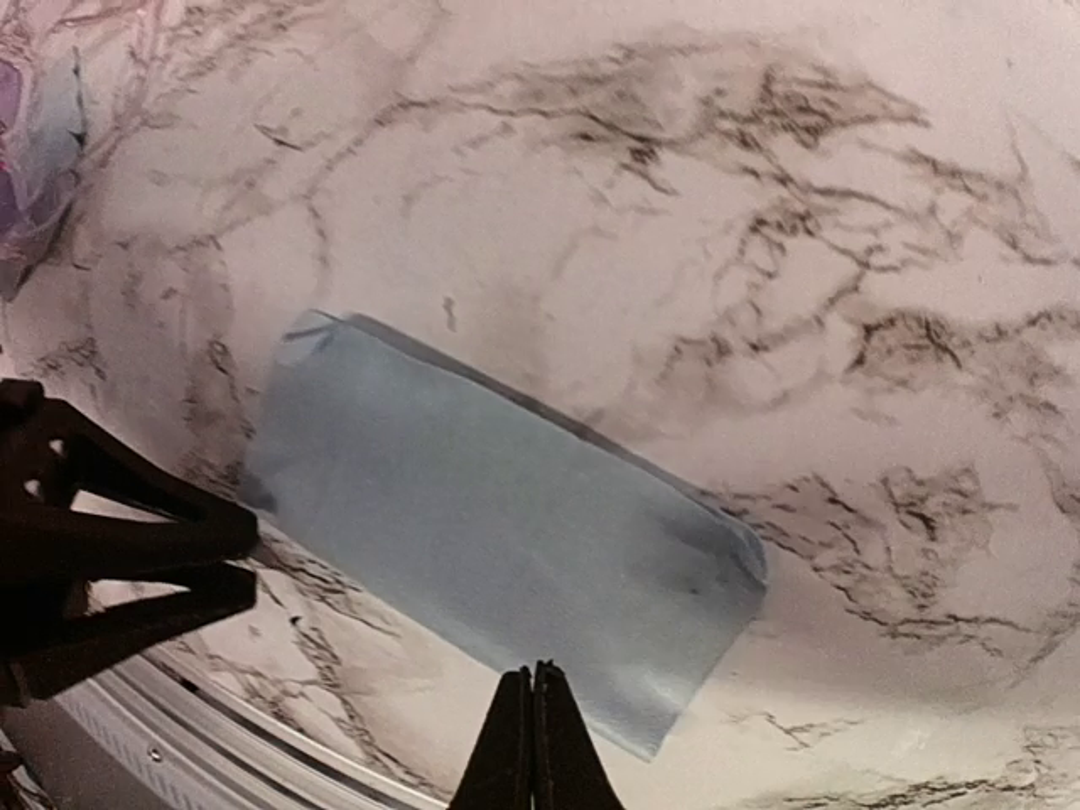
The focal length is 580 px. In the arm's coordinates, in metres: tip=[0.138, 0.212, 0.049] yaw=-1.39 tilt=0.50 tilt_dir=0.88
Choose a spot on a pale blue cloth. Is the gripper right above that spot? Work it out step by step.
Pale blue cloth: pixel (523, 539)
Where the gripper would land: (588, 603)
Error right in the image ≈ -0.017 m
Error up in the image ≈ 0.015 m
Image right, in the arm's axes = (cos(yaw), sin(yaw)) = (cos(-1.39), sin(-1.39)) = (0.180, -0.984)
Image up, in the arm's axes = (-sin(yaw), cos(yaw)) = (0.984, 0.180)
Move = error right × image right + error up × image up = -0.017 × (0.180, -0.984) + 0.015 × (0.984, 0.180) = (0.012, 0.019) m
New position = tip + move = (0.138, 0.212) + (0.012, 0.019) = (0.150, 0.231) m
Length of the move = √(0.012² + 0.019²) = 0.022 m
Lined up (within 0.02 m)? 0.022 ≥ 0.02, so no
